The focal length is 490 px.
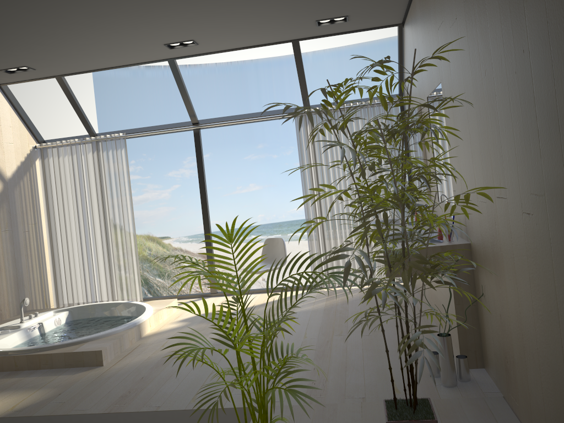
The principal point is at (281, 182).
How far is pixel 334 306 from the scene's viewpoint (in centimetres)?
485

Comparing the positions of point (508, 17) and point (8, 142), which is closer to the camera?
point (508, 17)

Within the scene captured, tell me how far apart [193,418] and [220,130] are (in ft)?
44.9

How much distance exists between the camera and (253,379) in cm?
198

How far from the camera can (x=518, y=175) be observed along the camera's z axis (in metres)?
2.00

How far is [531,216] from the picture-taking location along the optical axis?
1.90 meters

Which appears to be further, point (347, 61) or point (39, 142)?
point (347, 61)

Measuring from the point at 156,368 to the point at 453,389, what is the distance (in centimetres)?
210

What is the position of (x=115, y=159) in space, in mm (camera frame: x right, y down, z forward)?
(-2042, -280, 5996)

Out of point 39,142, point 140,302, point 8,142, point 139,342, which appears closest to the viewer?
point 139,342

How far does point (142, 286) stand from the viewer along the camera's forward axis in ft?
49.7

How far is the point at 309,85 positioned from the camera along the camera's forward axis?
16038 mm

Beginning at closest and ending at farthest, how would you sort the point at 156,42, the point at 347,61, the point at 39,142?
the point at 156,42, the point at 39,142, the point at 347,61

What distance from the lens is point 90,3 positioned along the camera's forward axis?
3.64 metres

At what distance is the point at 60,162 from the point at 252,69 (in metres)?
10.9

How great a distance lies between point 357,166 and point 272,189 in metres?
10.7

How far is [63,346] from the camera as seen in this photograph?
3.99 meters

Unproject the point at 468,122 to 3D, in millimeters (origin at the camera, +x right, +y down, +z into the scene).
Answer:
(1043, -334, 2727)

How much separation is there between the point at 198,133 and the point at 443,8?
3.57 meters

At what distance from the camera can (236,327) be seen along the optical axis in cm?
196

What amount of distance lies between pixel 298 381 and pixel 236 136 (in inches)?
530

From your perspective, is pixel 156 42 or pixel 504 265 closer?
pixel 504 265

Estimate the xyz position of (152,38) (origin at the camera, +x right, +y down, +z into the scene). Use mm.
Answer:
(-1210, -1349, 4568)
